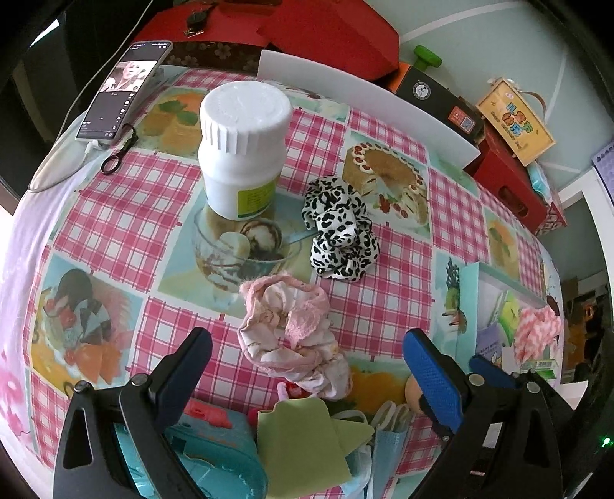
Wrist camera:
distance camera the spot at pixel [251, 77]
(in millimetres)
That's 242 mm.
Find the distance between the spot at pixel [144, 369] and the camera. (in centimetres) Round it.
It's about 13 cm away.
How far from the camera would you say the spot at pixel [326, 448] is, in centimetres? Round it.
12 cm.
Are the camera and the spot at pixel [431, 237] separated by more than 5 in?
Yes
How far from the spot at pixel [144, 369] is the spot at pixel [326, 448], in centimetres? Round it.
It's about 14 cm.
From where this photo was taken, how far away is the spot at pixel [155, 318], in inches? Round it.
Around 6 in.
